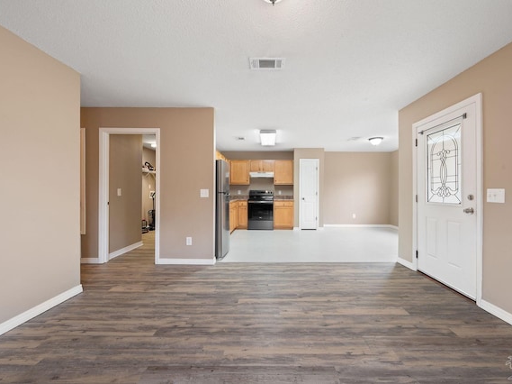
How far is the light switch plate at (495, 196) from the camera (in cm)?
213.9
